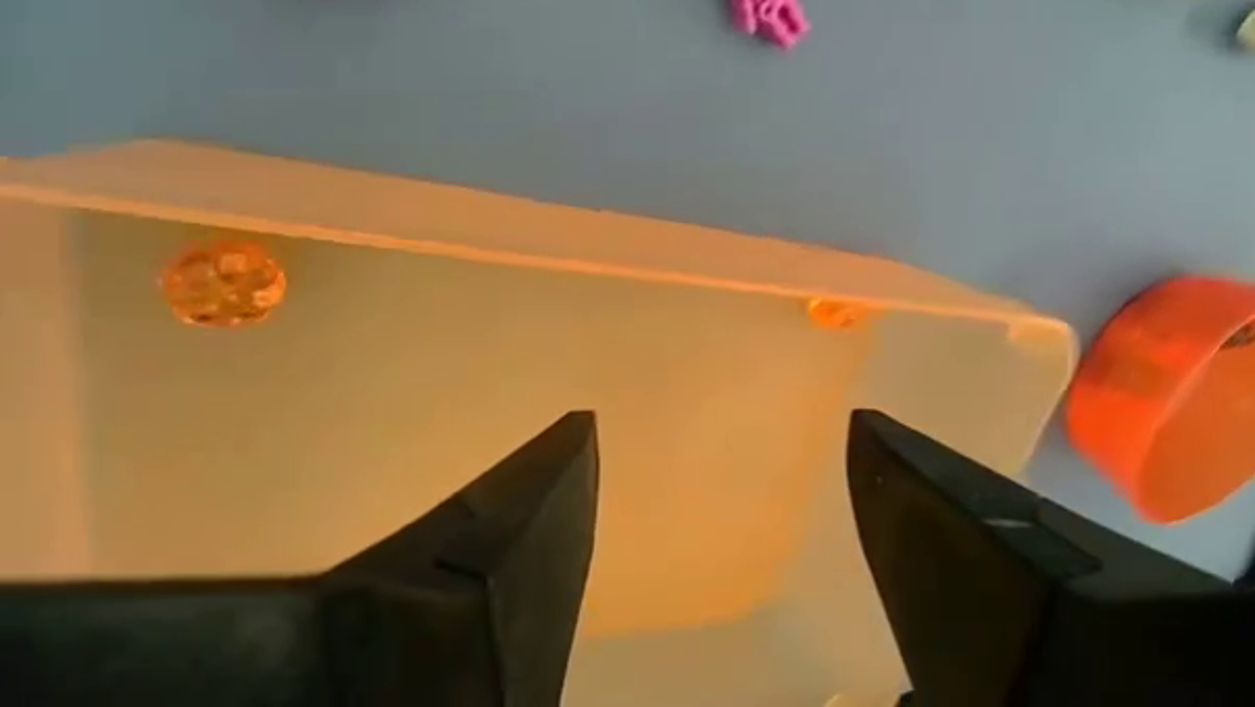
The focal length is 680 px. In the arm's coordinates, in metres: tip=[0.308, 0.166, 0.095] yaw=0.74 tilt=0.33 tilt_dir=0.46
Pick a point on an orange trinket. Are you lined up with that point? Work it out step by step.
Orange trinket: at (222, 282)
Going straight down, the gripper lands at: (594, 252)
Gap right in the picture ≈ -0.090 m
Gap up in the picture ≈ 0.007 m, after correcting for the viewing angle (in raw pixels, the point is below the landing spot)
Picture right, in the arm's axes = (cos(yaw), sin(yaw)) = (cos(0.74), sin(0.74)) = (0.738, 0.674)
Picture up, in the arm's axes = (-sin(yaw), cos(yaw)) = (-0.674, 0.738)
Move = gap right * picture right + gap up * picture up = -0.090 * (0.738, 0.674) + 0.007 * (-0.674, 0.738) = (-0.071, -0.055) m
New position = tip + move = (0.308, 0.166) + (-0.071, -0.055) = (0.237, 0.111) m
Length of the move = sqrt((-0.071)^2 + (-0.055)^2) = 0.090 m
Lined up (within 0.02 m)? 0.090 >= 0.02, so no
